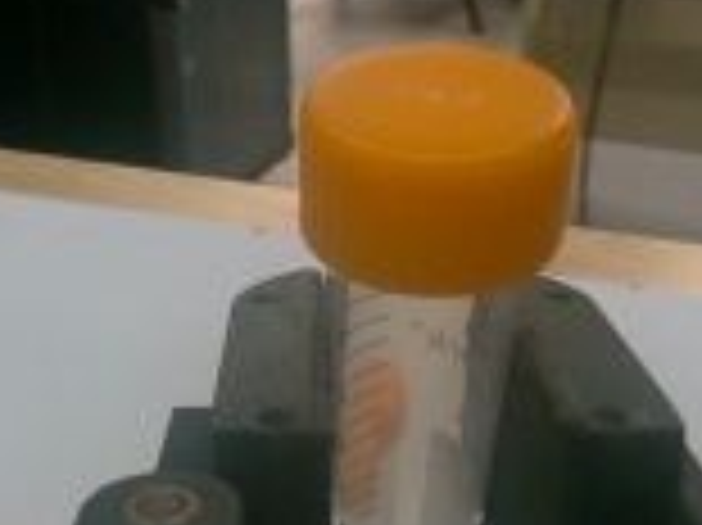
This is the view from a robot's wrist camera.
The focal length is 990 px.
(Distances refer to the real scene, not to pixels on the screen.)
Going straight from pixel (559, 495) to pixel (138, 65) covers 1.659 m.
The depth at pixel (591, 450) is 0.076 m.
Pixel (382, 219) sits 0.064 m from the camera.
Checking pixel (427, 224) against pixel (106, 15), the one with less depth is pixel (427, 224).
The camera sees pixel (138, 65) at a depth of 1.659 m.
